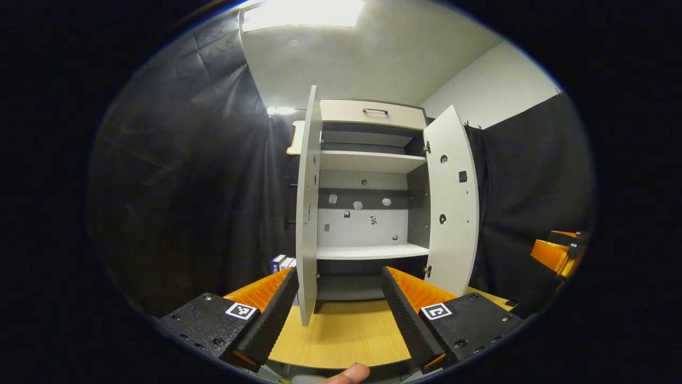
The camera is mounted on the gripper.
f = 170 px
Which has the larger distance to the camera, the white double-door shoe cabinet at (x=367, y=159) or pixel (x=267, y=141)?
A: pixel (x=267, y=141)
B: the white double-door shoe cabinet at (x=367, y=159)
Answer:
A: pixel (x=267, y=141)
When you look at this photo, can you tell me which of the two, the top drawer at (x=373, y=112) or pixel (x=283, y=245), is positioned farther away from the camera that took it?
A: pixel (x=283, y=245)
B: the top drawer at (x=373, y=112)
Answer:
A: pixel (x=283, y=245)
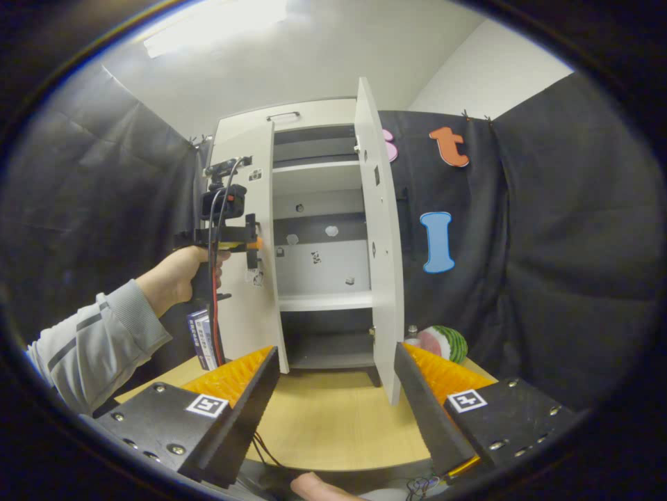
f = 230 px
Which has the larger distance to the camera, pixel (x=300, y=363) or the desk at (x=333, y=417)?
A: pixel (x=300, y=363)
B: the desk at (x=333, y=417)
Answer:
A: pixel (x=300, y=363)
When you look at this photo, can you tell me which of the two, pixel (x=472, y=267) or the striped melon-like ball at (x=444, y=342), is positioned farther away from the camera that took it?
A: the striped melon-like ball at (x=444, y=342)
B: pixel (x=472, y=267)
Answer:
B: pixel (x=472, y=267)
